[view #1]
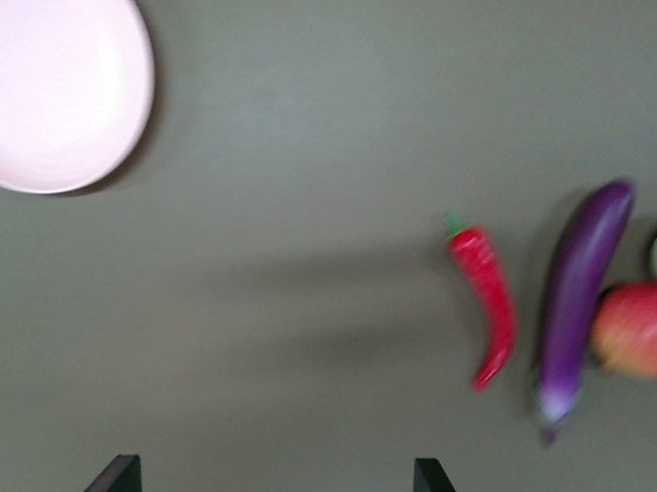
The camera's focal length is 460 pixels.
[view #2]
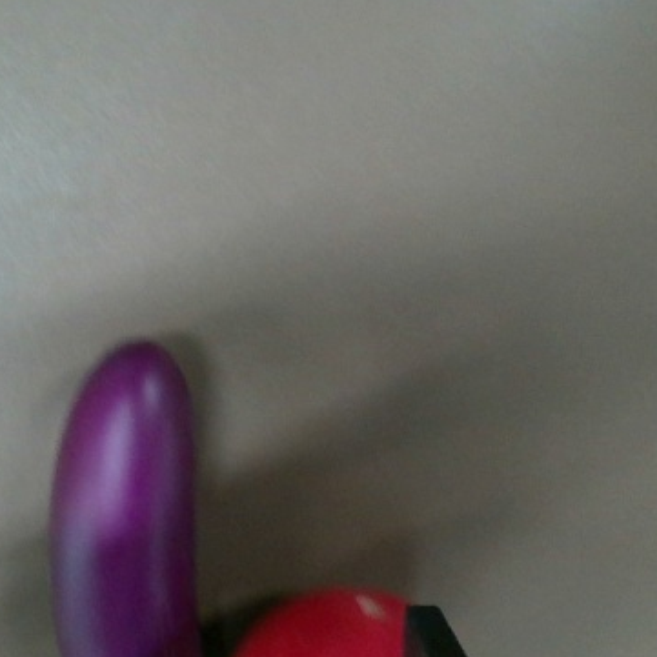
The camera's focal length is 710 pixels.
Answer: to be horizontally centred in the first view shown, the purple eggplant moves left.
